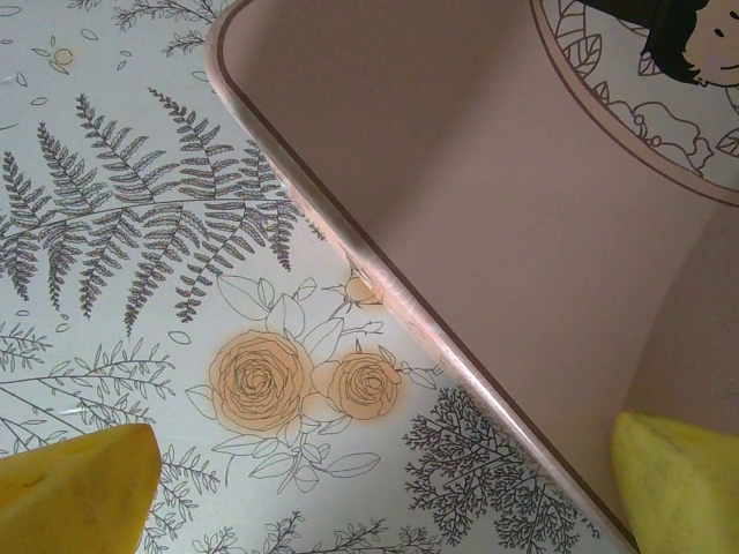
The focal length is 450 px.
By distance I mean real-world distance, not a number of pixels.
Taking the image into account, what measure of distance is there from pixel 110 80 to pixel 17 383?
0.423 feet

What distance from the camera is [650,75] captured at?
0.103 meters

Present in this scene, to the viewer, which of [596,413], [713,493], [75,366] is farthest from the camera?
[75,366]

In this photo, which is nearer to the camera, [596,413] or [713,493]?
[713,493]

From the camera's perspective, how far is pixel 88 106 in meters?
0.187

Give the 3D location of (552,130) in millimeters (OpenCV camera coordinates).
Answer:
(41, -33, 101)

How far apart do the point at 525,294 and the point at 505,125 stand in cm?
3.8

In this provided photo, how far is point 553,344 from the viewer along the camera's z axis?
95 millimetres

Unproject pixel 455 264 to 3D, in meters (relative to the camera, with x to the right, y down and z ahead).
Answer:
(0.018, -0.003, 0.097)

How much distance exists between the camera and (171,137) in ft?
0.612

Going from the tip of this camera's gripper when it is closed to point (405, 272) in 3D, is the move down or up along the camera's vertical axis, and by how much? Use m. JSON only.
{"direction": "up", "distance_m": 0.035}

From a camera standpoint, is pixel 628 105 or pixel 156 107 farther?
pixel 156 107

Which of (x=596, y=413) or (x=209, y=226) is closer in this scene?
(x=596, y=413)

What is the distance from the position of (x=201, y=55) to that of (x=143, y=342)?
0.402 ft

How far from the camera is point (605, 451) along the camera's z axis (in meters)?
0.093

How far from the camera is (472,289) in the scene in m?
0.096

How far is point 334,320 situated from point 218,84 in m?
0.102

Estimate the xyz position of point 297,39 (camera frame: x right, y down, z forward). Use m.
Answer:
(-0.018, -0.055, 0.103)

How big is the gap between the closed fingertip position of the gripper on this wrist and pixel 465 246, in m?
0.045

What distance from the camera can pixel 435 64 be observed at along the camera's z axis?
10.2 centimetres

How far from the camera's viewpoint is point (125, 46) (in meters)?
0.191

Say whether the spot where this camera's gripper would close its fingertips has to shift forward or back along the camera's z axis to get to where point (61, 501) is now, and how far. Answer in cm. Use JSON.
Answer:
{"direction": "back", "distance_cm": 2.5}

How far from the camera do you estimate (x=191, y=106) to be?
188 mm

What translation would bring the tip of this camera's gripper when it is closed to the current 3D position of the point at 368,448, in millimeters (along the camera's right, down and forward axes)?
(-4, 32, 81)

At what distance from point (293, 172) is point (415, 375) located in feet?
0.351

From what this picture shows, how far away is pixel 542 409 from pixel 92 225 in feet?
0.592

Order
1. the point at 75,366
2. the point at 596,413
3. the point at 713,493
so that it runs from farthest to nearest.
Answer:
the point at 75,366 → the point at 596,413 → the point at 713,493
